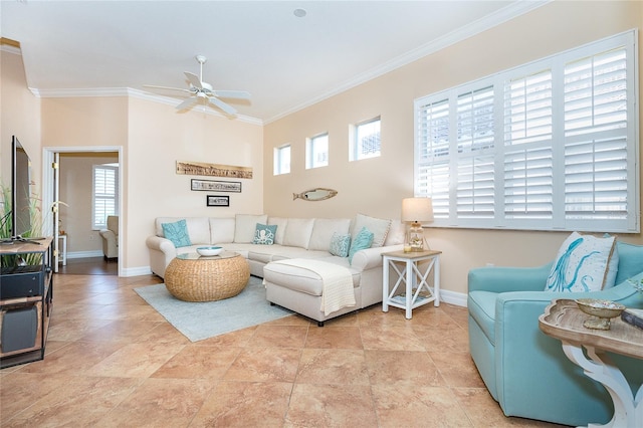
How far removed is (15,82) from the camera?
4.14 metres

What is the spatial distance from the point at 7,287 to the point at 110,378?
964 mm

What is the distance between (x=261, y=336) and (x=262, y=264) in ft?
6.17

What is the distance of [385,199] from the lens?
3867 millimetres

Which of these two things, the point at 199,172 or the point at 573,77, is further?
the point at 199,172

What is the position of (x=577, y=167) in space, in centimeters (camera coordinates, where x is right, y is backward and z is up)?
(211, -238, 39)

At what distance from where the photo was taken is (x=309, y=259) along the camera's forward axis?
328 cm

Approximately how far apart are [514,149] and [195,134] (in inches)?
196

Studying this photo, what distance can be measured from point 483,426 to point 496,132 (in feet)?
8.22

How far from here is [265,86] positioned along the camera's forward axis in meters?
4.52

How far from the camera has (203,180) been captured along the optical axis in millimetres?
5445

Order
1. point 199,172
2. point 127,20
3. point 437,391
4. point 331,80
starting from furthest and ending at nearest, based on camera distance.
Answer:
1. point 199,172
2. point 331,80
3. point 127,20
4. point 437,391

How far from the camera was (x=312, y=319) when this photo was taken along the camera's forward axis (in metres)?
2.75

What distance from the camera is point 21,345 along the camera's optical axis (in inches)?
76.8

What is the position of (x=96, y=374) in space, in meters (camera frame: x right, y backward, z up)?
(-1.43, -1.84, -1.02)

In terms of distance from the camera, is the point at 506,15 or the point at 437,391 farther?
the point at 506,15

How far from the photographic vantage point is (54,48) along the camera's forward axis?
347 centimetres

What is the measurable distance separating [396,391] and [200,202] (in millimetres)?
4789

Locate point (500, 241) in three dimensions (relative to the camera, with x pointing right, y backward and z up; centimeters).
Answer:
(177, -284, -27)

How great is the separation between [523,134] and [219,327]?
10.8 feet

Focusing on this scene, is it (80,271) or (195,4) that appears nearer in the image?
(195,4)

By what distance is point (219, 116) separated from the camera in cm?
560

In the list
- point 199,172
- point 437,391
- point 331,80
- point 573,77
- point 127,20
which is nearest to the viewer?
point 437,391
